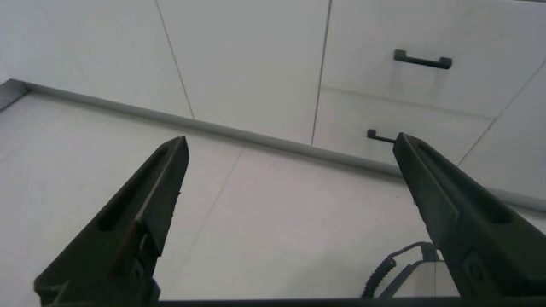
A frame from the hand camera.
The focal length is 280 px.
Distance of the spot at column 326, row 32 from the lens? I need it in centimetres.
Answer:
57.5 cm
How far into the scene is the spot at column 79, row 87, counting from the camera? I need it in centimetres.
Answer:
96.2 cm
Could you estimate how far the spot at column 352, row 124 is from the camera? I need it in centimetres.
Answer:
73.1 cm
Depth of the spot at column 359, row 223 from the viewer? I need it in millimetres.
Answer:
801 mm
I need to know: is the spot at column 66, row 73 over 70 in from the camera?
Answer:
no
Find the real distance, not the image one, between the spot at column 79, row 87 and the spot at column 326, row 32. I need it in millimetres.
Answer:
866 mm
